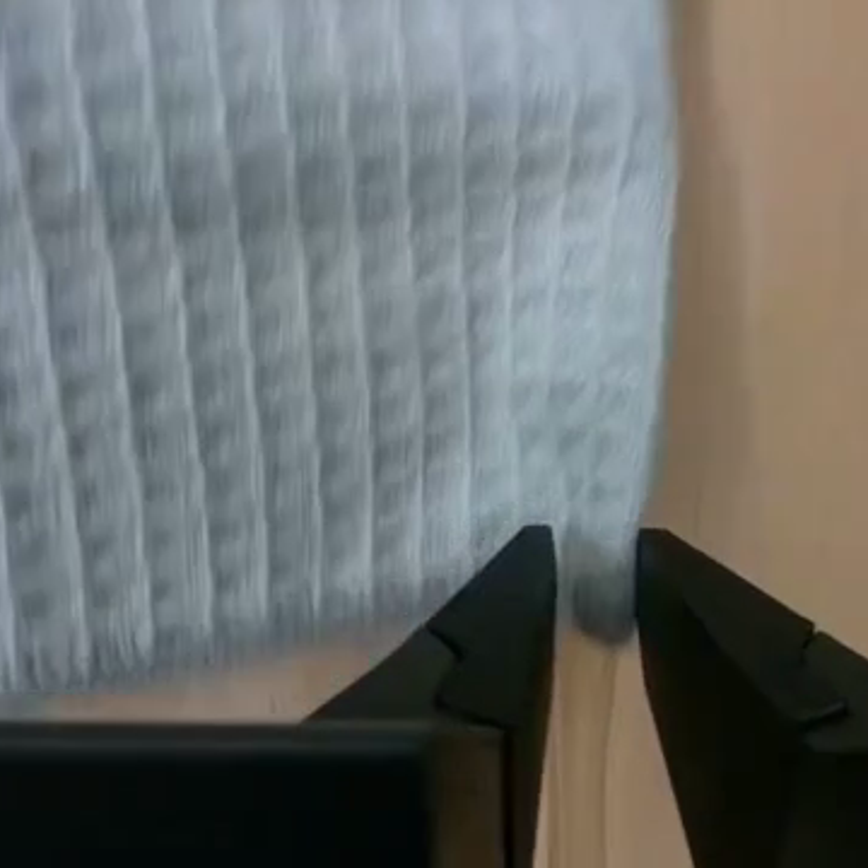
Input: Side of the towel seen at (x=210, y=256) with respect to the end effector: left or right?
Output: Left.
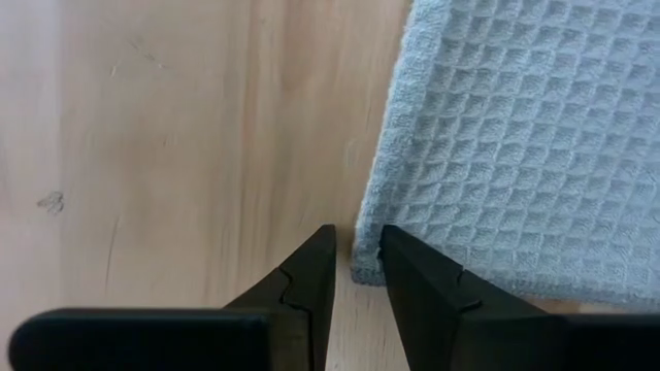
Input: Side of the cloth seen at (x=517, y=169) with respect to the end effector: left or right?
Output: Right.
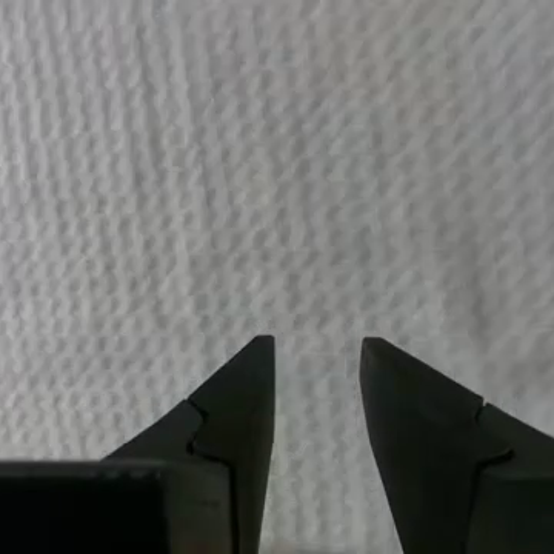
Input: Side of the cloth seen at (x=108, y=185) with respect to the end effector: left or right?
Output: Left.
